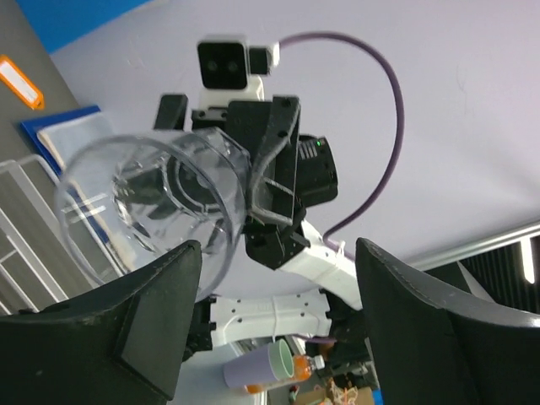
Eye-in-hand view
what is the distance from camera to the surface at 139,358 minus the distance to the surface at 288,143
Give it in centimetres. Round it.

-17

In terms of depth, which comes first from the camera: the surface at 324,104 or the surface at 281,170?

surface at 281,170

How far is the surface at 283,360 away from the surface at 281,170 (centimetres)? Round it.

65

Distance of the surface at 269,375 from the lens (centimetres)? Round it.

76

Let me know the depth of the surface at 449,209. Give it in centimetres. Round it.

80

